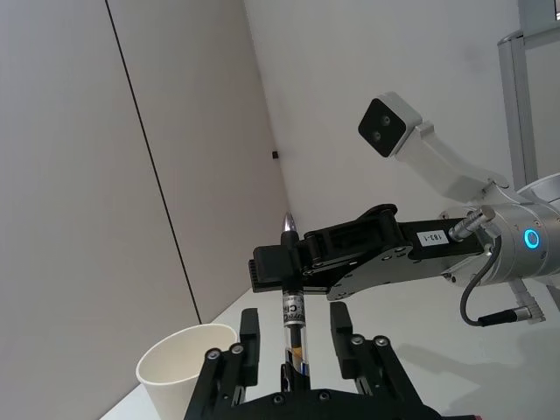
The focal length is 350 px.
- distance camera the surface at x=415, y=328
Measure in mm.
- It's 462 millimetres away.
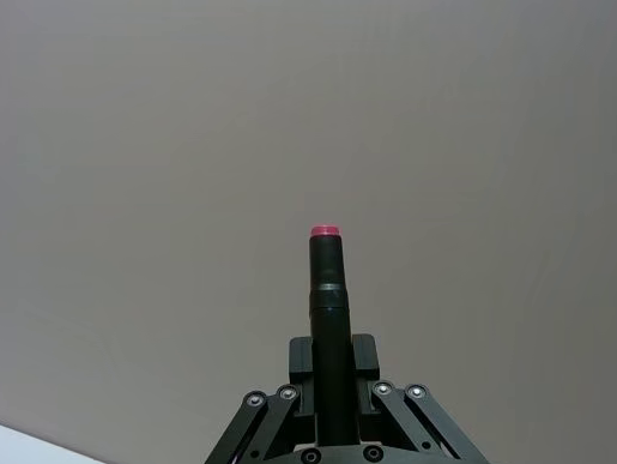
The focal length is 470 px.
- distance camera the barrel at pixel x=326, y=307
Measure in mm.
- It's 152 millimetres away.
